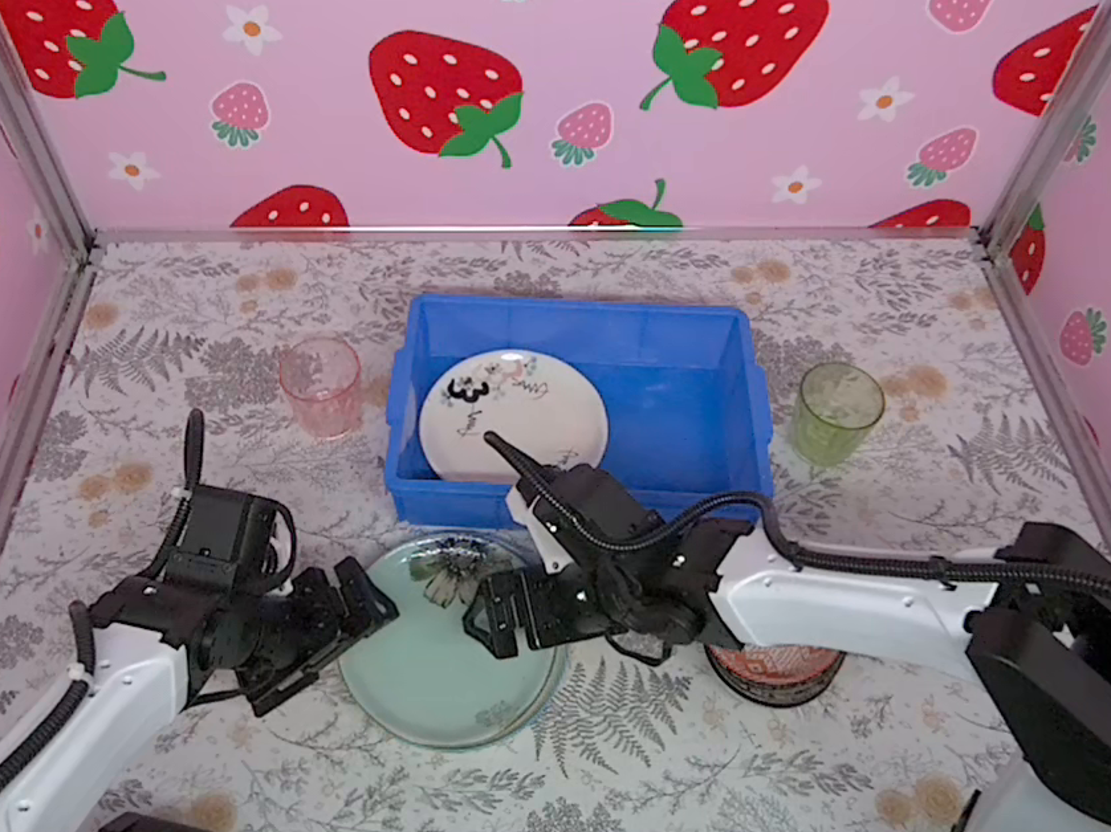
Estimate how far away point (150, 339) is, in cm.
114.3
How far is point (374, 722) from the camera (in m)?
0.845
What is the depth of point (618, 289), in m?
1.191
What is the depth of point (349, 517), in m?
0.988
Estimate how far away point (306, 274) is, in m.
1.208
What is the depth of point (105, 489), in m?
1.011
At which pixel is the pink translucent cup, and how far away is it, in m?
(324, 386), 1.089 m
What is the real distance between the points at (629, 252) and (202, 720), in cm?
72.3
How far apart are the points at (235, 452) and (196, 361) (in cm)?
14.4
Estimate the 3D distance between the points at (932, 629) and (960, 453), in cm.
59.4
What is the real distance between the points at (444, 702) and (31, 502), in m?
0.486
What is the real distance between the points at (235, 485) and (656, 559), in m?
0.508
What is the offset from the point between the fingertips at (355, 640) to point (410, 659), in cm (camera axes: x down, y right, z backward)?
2.1, 4.7, -1.3
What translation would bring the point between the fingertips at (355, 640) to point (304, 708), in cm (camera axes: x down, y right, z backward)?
6.6, -4.9, -1.6
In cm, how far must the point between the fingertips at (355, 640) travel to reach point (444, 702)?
9.5
